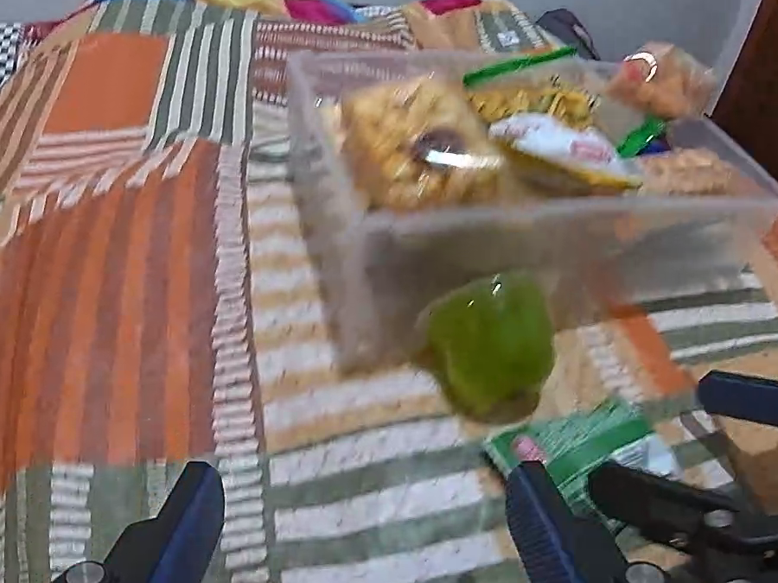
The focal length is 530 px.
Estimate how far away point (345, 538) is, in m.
0.177
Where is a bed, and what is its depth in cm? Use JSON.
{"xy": [90, 294], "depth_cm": 23.8}
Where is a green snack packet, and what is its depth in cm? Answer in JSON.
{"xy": [590, 446], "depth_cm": 17.4}
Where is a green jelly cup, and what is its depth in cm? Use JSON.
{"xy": [493, 350], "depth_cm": 19.1}
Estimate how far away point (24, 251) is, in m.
0.281
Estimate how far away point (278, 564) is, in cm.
17.2
